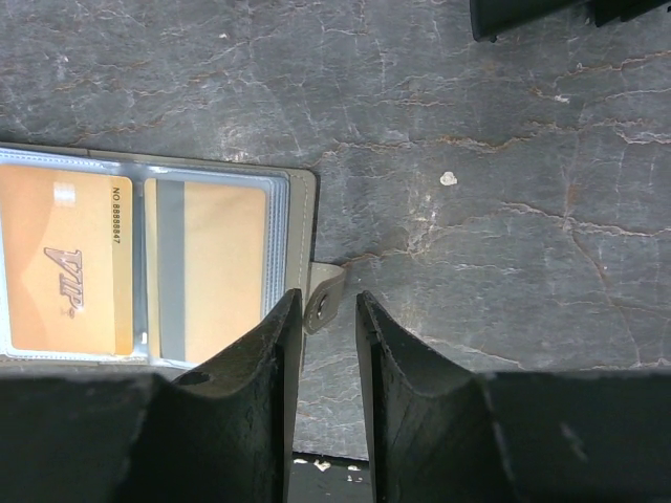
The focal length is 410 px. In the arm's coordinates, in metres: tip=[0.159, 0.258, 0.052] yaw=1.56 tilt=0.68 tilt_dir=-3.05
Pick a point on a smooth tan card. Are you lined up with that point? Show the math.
Smooth tan card: pixel (206, 227)
Going straight down, the gripper lands at: (335, 273)
Gap right in the picture ≈ -0.058 m
Gap up in the picture ≈ 0.021 m
Picture right, in the arm's axes = (cos(yaw), sin(yaw)) = (cos(1.56), sin(1.56)) = (0.011, 1.000)
Picture up, in the arm's axes = (-sin(yaw), cos(yaw)) = (-1.000, 0.011)
Move = gap right × picture right + gap up × picture up = -0.058 × (0.011, 1.000) + 0.021 × (-1.000, 0.011) = (-0.022, -0.058) m
Target = tip + move = (0.159, 0.258) + (-0.022, -0.058) = (0.137, 0.200) m
Length of the move = √((-0.022)² + (-0.058)²) = 0.062 m
Lined up (within 0.02 m)? 0.062 ≥ 0.02, so no
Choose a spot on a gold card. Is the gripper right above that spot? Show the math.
Gold card: pixel (66, 219)
Going straight down, the gripper lands at: (335, 273)
Gap right in the picture ≈ -0.119 m
Gap up in the picture ≈ 0.026 m
Picture right, in the arm's axes = (cos(yaw), sin(yaw)) = (cos(1.56), sin(1.56)) = (0.011, 1.000)
Picture up, in the arm's axes = (-sin(yaw), cos(yaw)) = (-1.000, 0.011)
Move = gap right × picture right + gap up × picture up = -0.119 × (0.011, 1.000) + 0.026 × (-1.000, 0.011) = (-0.027, -0.119) m
Target = tip + move = (0.159, 0.258) + (-0.027, -0.119) = (0.132, 0.139) m
Length of the move = √((-0.027)² + (-0.119)²) = 0.122 m
Lined up (within 0.02 m)? 0.122 ≥ 0.02, so no
